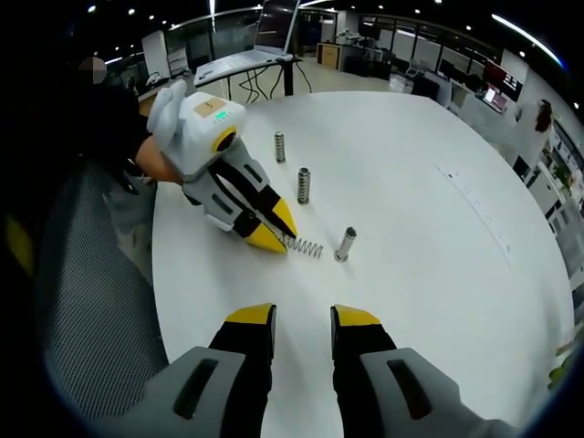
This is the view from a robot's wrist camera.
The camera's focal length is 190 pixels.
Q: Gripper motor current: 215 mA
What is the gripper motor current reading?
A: The gripper motor current is 215 mA.
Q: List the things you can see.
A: White table, grippers, springs, metal posts, laptop, office desks, ceiling lights
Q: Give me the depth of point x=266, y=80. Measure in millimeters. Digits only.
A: 2845
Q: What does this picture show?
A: A hand-held gripper with yellow tips is at a metal spring on a white table, near three small upright metal posts.
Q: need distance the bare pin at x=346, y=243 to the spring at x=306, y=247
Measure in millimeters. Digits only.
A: 60
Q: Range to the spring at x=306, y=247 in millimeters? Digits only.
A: 237
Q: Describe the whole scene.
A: A white table with a rounded edge fills most of the view, with small metal parts standing and lying on it. A white and grey gripper with yellow tips reaches in from the left, and another pair of yellow-tipped jaws is at the bottom. Behind the table is an office with desks, a laptop on a stand and ceiling lights.
